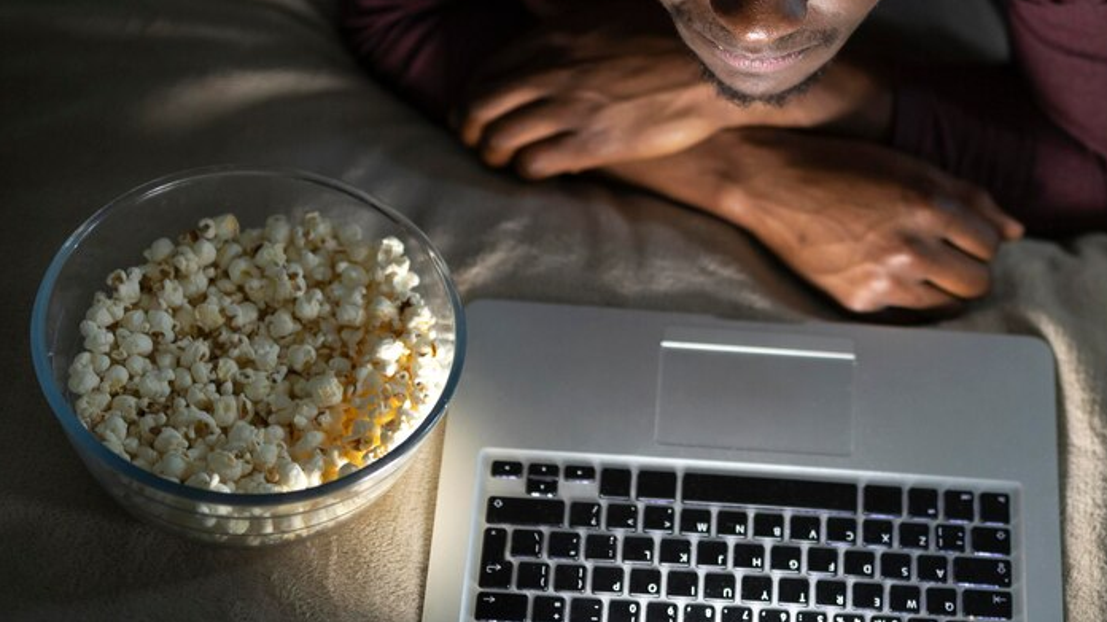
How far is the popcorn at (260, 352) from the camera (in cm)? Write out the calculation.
Edge pixels: (71, 357), (452, 357)
Actual span ≈ 24.1 cm
Span in pixels = 452 - 71 = 381 px
Focal length ≈ 1700 px
Distance from the camera = focal length × actual span / span in pixels = 1700 × 24.1 / 381 = 107.5 cm
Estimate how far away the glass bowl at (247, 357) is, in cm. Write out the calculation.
Edge pixels: (31, 352), (465, 352)
Actual span ≈ 27.7 cm
Span in pixels = 465 - 31 = 434 px
Distance from the camera = focal length × actual span / span in pixels = 1700 × 27.7 / 434 = 108.5 cm
